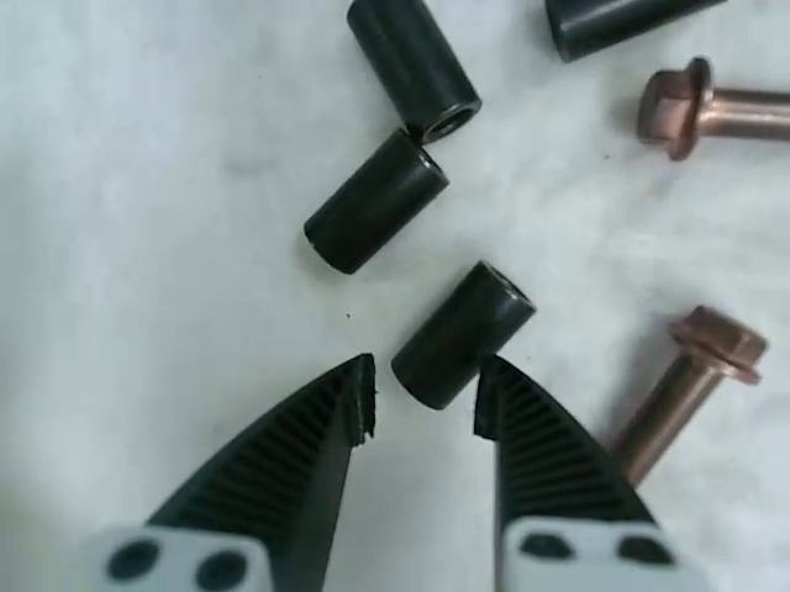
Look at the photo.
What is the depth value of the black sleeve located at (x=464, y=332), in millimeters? 126 millimeters
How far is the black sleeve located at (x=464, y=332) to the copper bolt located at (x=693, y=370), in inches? 1.9 inches
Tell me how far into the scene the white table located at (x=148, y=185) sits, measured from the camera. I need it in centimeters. 15.9 centimeters
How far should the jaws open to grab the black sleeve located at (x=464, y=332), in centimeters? 1.6 centimeters
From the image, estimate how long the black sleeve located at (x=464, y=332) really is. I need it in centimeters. 3.5 centimeters
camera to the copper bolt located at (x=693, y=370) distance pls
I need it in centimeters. 11.5 centimeters
